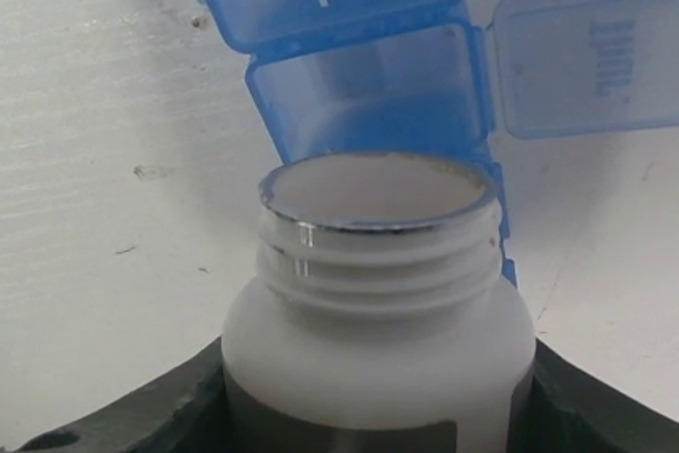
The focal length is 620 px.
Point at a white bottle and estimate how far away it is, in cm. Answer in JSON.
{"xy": [378, 343], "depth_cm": 8.3}
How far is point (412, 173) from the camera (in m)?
0.098
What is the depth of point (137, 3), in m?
0.113
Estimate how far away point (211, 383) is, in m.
0.097
